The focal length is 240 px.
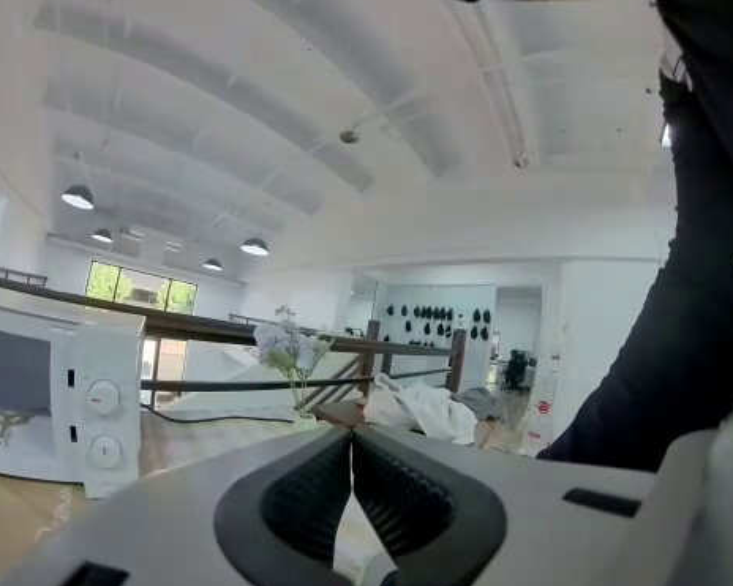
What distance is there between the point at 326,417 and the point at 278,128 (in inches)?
136.24

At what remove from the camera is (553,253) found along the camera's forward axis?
234.5 cm

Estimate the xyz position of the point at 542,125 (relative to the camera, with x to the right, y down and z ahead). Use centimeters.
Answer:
(188.9, -181.2, 199.2)

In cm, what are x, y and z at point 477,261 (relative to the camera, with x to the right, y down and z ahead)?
(142.0, -41.5, 293.0)

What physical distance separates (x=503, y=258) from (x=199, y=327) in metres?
3.03

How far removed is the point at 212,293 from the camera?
5153 millimetres

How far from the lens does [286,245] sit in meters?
5.29

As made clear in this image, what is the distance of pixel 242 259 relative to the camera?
5.51 meters

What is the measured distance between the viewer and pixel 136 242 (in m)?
3.98

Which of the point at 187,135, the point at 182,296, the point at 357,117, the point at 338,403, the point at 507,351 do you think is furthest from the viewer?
the point at 182,296

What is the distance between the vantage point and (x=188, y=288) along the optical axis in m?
4.90

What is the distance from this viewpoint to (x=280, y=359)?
382 millimetres

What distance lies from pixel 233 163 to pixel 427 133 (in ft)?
10.14

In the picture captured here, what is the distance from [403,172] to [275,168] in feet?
6.89

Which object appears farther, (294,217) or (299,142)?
(294,217)

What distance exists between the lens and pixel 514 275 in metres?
3.94

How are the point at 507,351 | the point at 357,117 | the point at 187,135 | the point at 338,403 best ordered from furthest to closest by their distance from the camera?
1. the point at 507,351
2. the point at 187,135
3. the point at 357,117
4. the point at 338,403

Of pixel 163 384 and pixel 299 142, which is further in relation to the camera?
pixel 299 142

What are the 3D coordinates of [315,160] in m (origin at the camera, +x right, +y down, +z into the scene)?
(-0.775, -2.096, 3.472)

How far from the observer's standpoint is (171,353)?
4.01 m

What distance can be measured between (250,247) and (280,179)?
1335 millimetres

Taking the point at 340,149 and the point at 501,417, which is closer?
the point at 501,417

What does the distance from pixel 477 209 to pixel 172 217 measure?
235.65 inches
